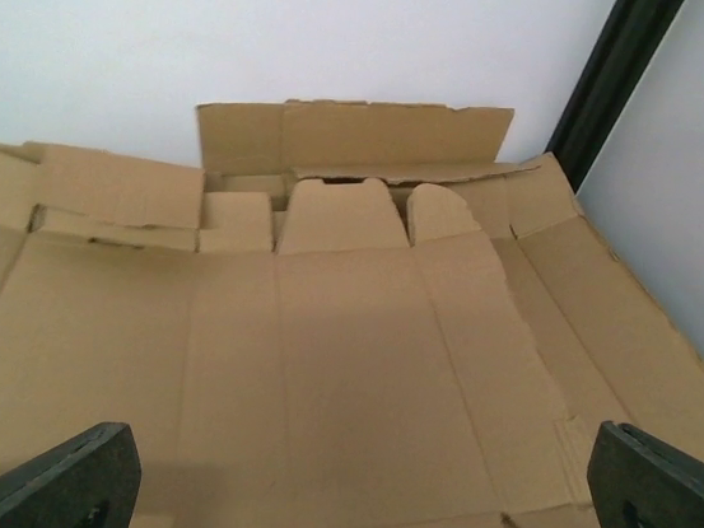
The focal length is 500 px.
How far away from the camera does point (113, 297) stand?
26.6 centimetres

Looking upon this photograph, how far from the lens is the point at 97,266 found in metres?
0.278

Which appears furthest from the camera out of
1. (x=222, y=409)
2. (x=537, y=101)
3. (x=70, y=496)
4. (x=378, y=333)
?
(x=537, y=101)

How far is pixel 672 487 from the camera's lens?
0.228ft

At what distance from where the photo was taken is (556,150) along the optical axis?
1.365 feet

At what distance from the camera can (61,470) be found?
0.072 meters

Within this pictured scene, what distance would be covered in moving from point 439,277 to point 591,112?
199 millimetres

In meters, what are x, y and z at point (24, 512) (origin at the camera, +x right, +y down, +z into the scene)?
(-0.043, 0.033, 0.065)

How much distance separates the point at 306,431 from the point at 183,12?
24.2 centimetres

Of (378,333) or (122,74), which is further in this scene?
(122,74)

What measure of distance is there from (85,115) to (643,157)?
1.277 ft

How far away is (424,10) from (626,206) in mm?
215

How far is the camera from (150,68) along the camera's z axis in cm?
30.4

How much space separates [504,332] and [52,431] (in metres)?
0.225

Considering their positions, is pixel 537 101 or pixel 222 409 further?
pixel 537 101

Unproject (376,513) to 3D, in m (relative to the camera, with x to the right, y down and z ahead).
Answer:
(0.010, 0.105, 0.205)

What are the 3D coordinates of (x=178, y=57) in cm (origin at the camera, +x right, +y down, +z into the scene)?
(-10.5, -12.6, 30.4)

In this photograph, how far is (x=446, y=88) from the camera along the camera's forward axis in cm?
36.2

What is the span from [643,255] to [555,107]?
13.4 centimetres

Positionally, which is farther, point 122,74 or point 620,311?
point 620,311

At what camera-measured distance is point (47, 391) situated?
21.8 cm

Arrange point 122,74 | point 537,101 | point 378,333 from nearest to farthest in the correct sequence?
point 378,333
point 122,74
point 537,101

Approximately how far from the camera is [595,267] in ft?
1.193
